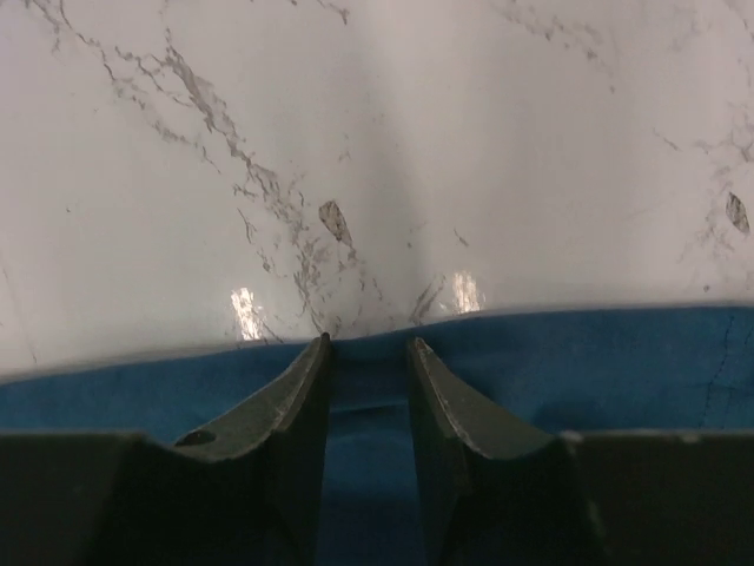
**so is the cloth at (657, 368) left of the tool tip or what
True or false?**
false

